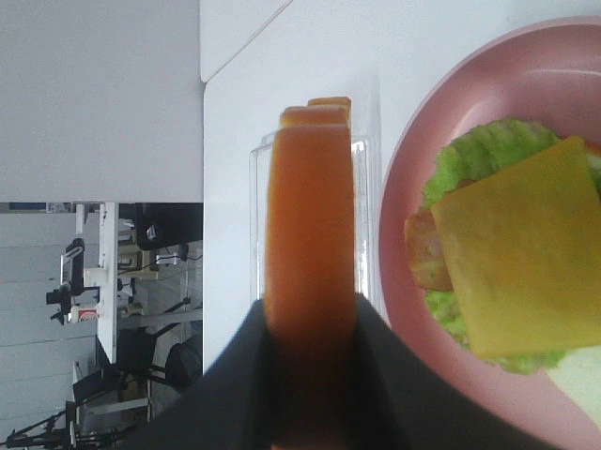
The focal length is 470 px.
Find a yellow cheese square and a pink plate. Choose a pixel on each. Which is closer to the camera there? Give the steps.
Yellow cheese square: pixel (518, 232), depth: about 20.6 cm
Pink plate: pixel (539, 72), depth: about 22.9 cm
Comparison: 20.6 < 22.9
Closer to the camera: yellow cheese square
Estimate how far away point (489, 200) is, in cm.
22.0
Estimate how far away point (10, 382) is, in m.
4.404
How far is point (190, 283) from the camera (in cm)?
337.8
